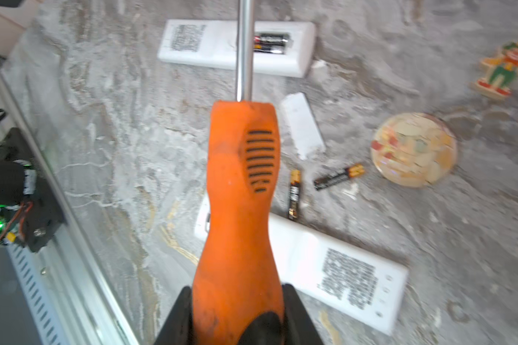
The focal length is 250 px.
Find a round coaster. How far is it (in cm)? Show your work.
Position in the image: (414, 149)
Endpoints: (414, 112), (414, 187)
Size in pixels = 187 - 112 = 75 px
True size ~ 5.7 cm
Distance from the camera = focal length * true size / size in pixels = 250 * 5.7 / 75 = 19.0 cm
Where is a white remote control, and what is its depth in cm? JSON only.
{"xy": [337, 274], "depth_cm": 19.8}
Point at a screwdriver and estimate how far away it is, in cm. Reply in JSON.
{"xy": [240, 189], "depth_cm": 6.9}
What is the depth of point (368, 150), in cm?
21.9
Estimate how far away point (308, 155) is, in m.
0.236
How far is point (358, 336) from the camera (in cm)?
20.2
